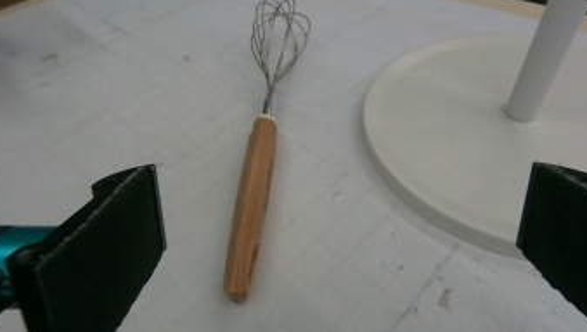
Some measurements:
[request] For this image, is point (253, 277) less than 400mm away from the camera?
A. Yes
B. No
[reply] A. Yes
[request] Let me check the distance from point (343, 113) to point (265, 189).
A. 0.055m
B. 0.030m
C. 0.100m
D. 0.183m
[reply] C. 0.100m
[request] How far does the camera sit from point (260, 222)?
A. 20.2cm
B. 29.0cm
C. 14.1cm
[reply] A. 20.2cm
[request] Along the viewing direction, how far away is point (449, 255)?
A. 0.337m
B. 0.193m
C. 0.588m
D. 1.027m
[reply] B. 0.193m
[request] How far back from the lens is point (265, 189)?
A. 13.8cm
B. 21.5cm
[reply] B. 21.5cm
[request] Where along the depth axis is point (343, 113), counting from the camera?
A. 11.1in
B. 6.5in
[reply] A. 11.1in
